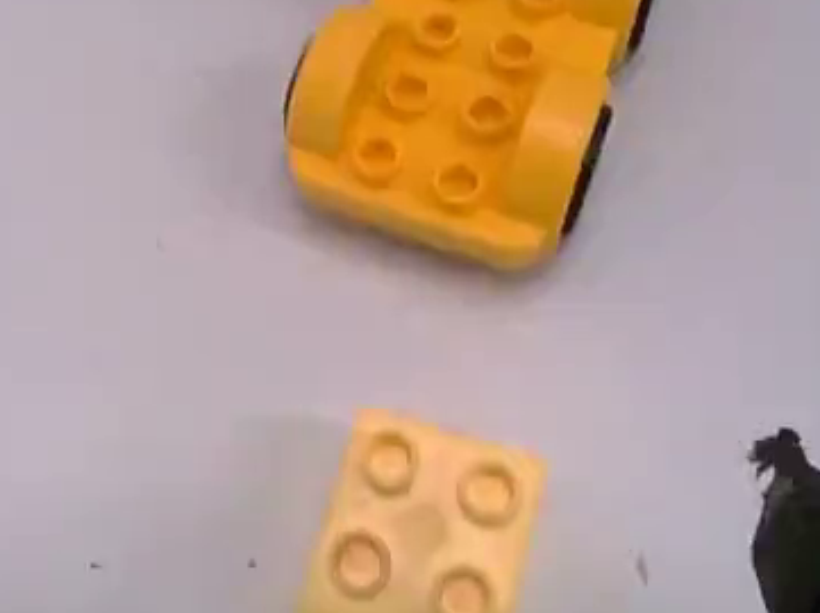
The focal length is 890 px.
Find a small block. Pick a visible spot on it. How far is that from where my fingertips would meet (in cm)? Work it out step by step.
Where the fingertips would meet: at (326, 516), depth ≈ 9.5 cm
Small block: at (421, 577), depth ≈ 12.7 cm
Ahead = object depth − fingertip depth = 12.7 − 9.5 = 3.2 cm
Right of the fingertips ≈ 1.4 cm
Down from the fingertips ≈ 2.1 cm
Total distance = √(ahead² + right² + down²) = √(3.2² + 1.4² + 2.1²) = 4.1 cm
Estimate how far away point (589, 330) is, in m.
0.171
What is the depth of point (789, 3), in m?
0.203
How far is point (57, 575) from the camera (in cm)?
16.0
